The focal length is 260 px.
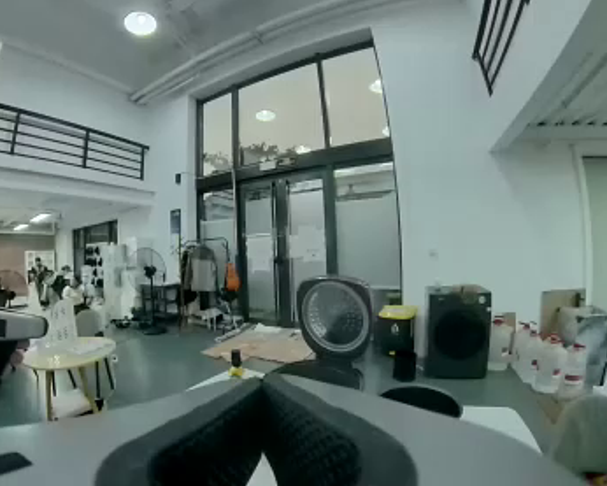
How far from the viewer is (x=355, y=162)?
146.21 inches

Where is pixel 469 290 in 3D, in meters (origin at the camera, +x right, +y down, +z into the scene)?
(1.608, 0.449, 2.384)

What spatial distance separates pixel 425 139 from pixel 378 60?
1383 mm

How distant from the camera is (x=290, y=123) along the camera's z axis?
161.41 inches

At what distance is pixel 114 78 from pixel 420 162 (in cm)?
555.7

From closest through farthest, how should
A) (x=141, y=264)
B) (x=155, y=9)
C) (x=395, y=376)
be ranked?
(x=395, y=376)
(x=155, y=9)
(x=141, y=264)

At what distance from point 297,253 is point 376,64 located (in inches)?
123.93

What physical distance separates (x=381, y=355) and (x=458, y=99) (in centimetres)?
328.8

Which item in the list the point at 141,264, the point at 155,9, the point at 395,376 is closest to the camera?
the point at 395,376

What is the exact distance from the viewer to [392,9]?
3.176 meters

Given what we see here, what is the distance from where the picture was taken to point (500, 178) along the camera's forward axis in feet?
9.163

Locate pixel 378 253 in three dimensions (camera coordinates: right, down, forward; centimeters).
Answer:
(102.4, 14.3, 362.1)

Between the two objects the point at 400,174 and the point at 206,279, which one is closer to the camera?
the point at 400,174

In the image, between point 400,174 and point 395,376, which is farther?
point 400,174

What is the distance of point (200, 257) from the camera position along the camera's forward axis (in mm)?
4129

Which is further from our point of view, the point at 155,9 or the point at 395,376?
the point at 155,9

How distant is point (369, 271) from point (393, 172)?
4.501ft

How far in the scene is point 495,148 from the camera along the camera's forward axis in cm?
270.9

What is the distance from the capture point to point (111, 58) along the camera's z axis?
3.466 m

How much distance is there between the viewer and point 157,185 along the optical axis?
4.705 m

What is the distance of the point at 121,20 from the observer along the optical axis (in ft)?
9.253

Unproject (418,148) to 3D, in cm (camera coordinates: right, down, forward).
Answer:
(147.7, -119.2, 319.9)

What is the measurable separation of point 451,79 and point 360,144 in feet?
4.928
